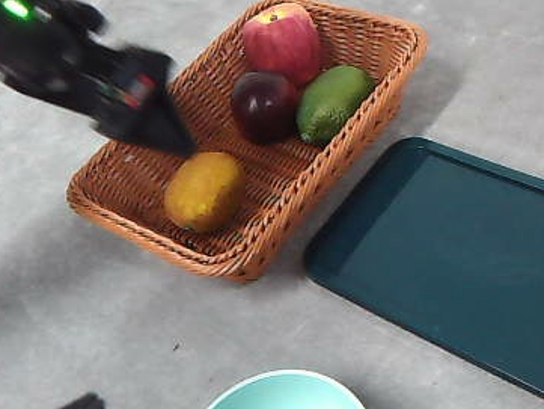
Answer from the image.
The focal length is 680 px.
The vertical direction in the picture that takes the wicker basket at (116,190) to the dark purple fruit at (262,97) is up.
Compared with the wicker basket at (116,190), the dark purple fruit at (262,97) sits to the right in the photo.
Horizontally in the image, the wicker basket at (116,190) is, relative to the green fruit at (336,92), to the left.
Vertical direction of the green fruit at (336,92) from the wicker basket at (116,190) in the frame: up
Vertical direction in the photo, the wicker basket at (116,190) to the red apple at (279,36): up.
